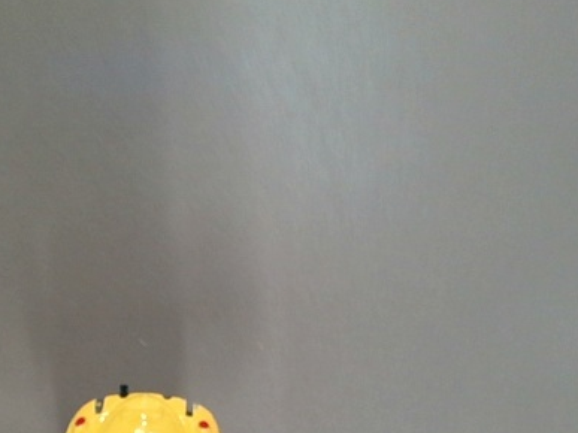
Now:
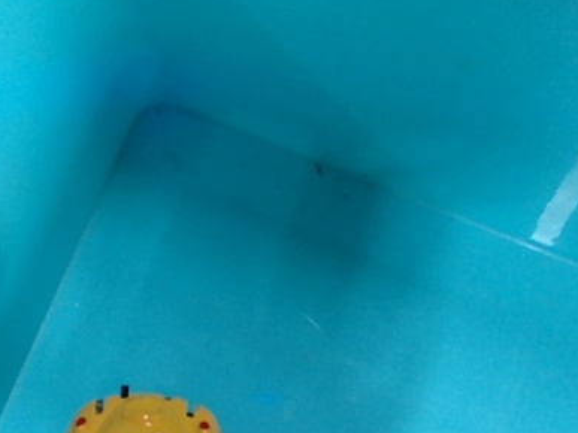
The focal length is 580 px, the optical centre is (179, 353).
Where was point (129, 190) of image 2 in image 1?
out of view
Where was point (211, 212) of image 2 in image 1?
out of view
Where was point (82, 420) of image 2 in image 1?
moved
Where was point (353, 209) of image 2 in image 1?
out of view
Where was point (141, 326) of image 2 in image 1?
out of view
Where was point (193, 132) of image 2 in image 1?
out of view
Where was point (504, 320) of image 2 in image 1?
out of view
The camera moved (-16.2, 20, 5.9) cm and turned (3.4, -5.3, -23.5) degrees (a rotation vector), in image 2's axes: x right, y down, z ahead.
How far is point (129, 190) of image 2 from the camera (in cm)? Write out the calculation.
In image 1: out of view, so can't triangulate
Estimated depth ≈ 19.0 cm
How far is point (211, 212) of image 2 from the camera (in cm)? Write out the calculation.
In image 1: out of view, so can't triangulate
Estimated depth ≈ 18.4 cm
